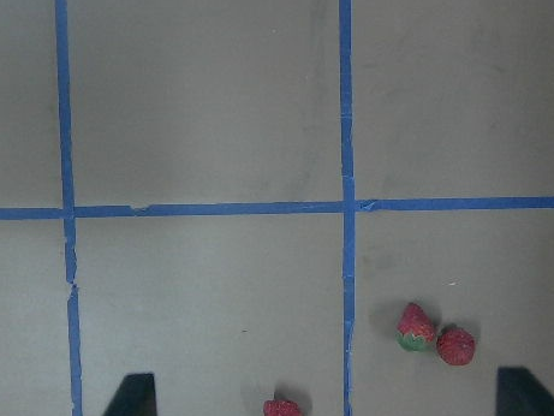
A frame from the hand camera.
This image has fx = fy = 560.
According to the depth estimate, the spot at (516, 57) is 46.3 centimetres from the camera.
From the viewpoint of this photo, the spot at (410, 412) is 49.9 centimetres away.
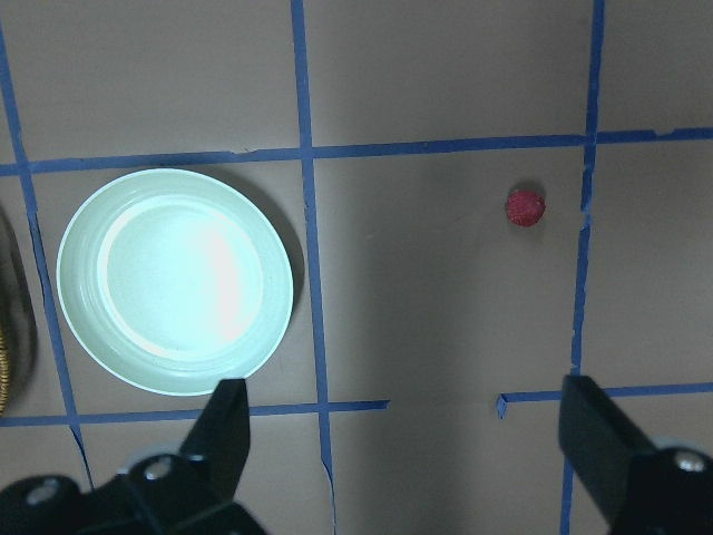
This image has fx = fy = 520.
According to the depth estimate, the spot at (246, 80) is 42.3 centimetres from the camera.
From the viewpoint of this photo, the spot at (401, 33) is 41.6 centimetres away.
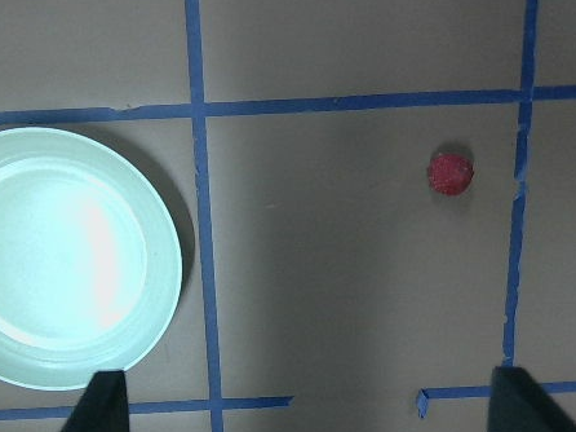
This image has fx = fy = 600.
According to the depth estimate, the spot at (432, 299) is 48.4 centimetres from the camera.
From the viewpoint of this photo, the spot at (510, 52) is 44.6 centimetres away.
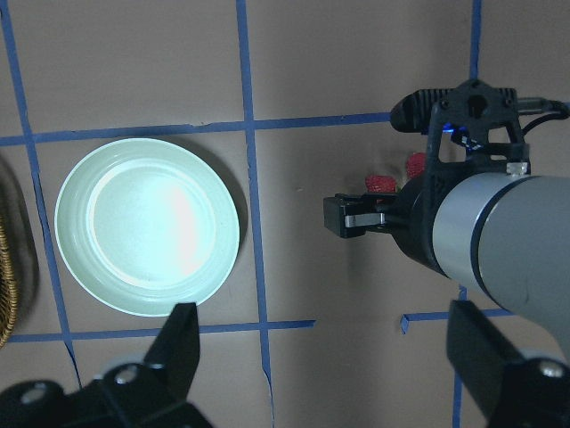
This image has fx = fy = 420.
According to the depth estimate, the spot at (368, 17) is 42.3 centimetres from the camera.
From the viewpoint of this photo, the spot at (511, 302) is 19.8 centimetres away.
